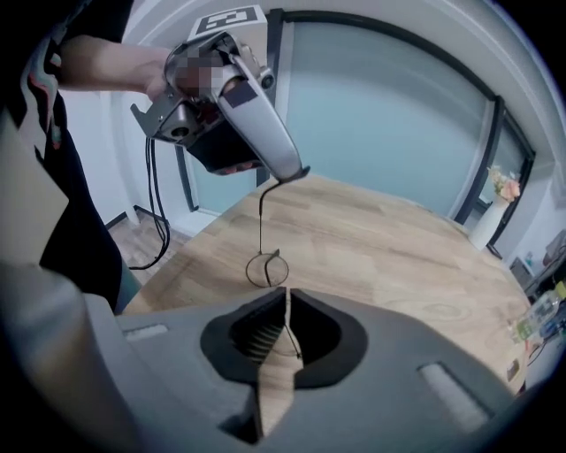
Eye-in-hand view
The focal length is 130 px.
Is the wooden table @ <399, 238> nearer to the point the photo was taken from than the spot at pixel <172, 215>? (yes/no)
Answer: yes
